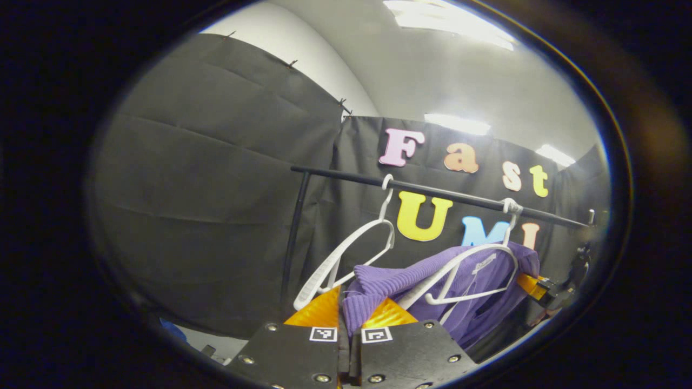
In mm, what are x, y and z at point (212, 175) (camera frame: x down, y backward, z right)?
(-104, -572, -580)

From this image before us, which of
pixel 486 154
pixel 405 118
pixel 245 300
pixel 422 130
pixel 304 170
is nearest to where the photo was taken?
pixel 304 170

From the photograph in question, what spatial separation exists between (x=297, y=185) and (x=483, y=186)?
117.3 cm

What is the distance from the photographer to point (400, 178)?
1.074 m

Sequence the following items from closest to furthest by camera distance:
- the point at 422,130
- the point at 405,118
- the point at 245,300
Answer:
the point at 245,300, the point at 422,130, the point at 405,118

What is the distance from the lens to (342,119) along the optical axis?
135.5cm

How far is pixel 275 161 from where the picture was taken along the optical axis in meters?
0.859

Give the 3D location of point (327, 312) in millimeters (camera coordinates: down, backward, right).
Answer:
(82, -85, -12)

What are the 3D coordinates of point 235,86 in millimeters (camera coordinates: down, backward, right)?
(-627, -548, -554)

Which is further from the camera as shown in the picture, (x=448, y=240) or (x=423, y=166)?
(x=423, y=166)

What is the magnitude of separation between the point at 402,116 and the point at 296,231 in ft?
11.525

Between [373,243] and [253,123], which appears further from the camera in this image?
[373,243]

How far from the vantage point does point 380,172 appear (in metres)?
1.124

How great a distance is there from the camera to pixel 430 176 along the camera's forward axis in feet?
3.324

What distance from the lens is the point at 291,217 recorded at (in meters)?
0.975

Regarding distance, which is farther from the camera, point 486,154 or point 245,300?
point 486,154

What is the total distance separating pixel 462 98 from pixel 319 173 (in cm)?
286.4

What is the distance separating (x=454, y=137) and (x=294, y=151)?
3.626 ft

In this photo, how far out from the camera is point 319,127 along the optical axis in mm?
1120

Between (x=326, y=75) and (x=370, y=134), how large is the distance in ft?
3.358

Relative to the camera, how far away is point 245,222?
2.385 feet

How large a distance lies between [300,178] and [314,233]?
0.400 m

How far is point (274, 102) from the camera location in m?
0.776
